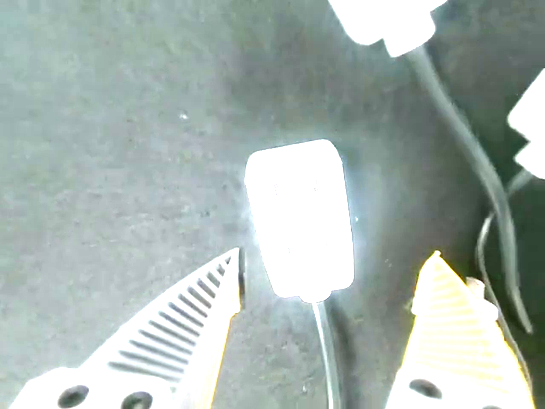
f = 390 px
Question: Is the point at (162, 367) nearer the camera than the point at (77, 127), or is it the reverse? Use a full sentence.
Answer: Looking at the point at (162, 367) and the point at (77, 127), the camera sits closer to the point at (162, 367).

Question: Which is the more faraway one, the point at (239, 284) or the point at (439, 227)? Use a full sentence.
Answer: Out of the point at (239, 284) and the point at (439, 227), the one further from the camera is the point at (439, 227).

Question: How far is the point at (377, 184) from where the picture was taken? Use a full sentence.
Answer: Relative to the camera, the point at (377, 184) sits at a depth of 5.3 in.

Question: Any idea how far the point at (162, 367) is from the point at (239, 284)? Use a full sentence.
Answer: As the crow flies, the point at (162, 367) to the point at (239, 284) is 1.5 in.

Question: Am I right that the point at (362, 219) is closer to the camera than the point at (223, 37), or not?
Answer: No

